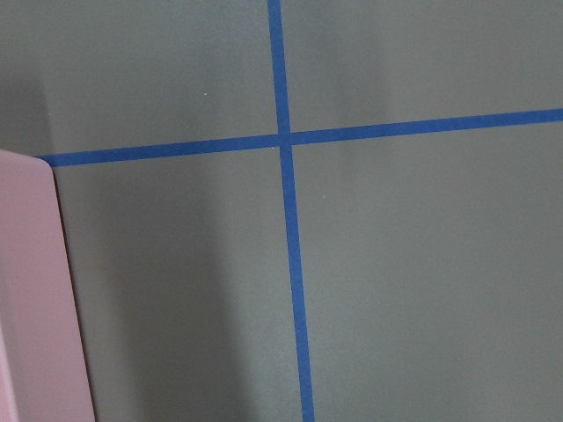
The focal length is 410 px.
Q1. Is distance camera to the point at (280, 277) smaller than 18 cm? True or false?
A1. false

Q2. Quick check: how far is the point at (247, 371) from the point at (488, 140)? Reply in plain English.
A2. It's about 27.3 cm.

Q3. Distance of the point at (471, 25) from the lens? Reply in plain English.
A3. It's 31.8 cm away.

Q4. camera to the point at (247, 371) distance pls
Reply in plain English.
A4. About 34.0 cm.

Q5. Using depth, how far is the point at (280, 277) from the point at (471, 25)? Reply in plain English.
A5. Estimated: 25.1 cm.

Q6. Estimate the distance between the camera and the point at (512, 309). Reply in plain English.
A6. It's 33.7 cm away.

